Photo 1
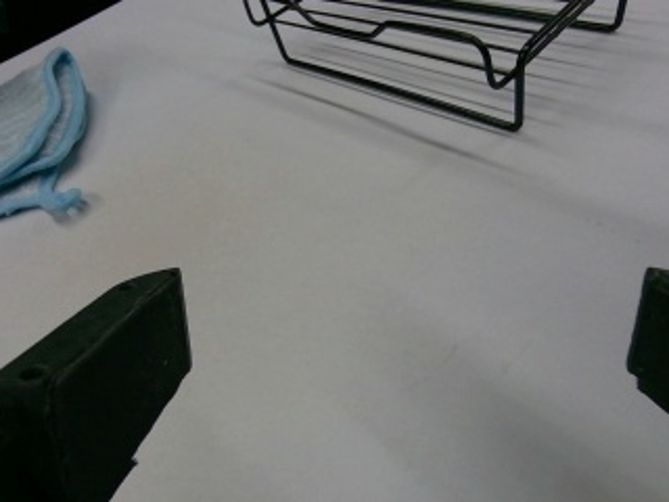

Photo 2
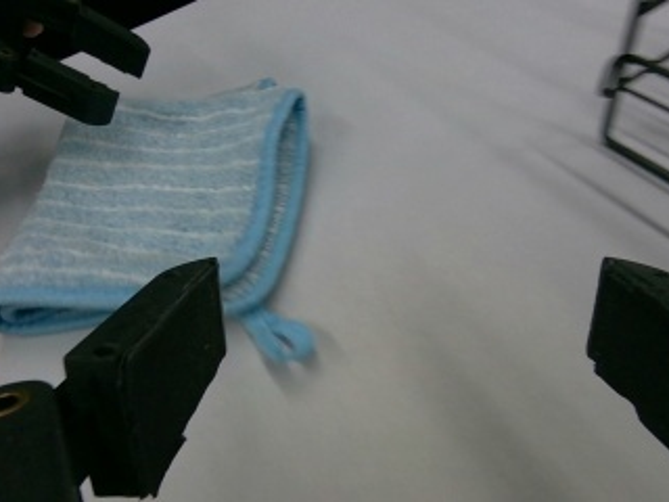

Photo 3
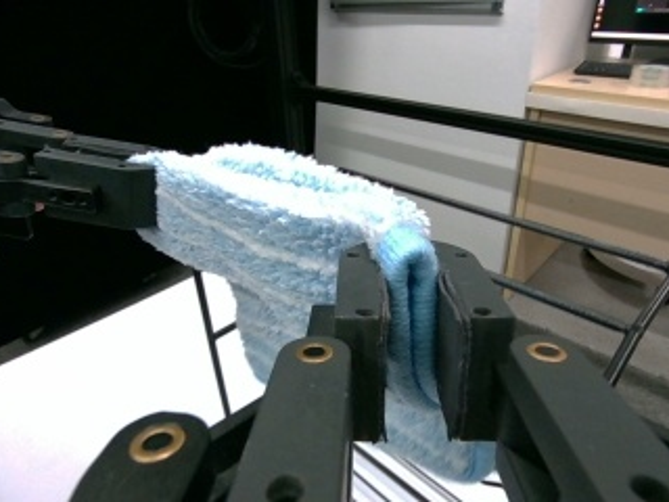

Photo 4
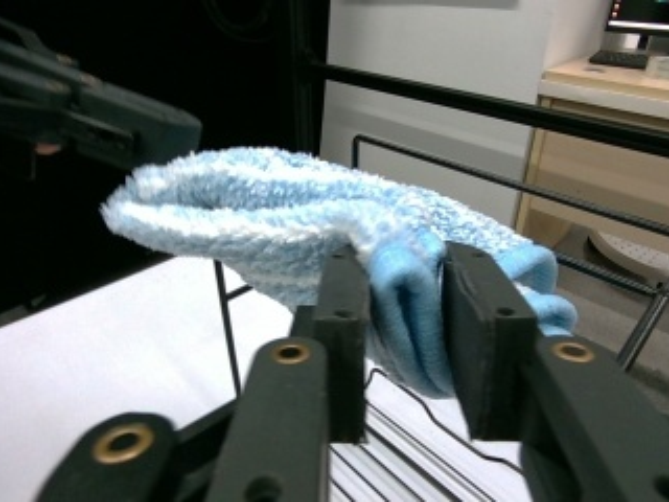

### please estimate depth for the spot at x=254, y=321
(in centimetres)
54.0

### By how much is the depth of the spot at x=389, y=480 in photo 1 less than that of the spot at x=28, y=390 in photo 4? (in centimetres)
32.0

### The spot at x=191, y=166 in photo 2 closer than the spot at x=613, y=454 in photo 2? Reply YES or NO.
NO

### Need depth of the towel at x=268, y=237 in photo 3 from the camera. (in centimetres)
13.2

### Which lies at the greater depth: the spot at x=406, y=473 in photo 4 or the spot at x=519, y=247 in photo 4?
spot at x=406, y=473 in photo 4

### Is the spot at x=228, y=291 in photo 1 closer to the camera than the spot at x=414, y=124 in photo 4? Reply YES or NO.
YES

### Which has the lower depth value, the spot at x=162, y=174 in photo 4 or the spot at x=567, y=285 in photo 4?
spot at x=162, y=174 in photo 4

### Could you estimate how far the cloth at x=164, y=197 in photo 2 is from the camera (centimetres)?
25.4

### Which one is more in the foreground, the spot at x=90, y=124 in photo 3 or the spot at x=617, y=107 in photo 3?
spot at x=617, y=107 in photo 3

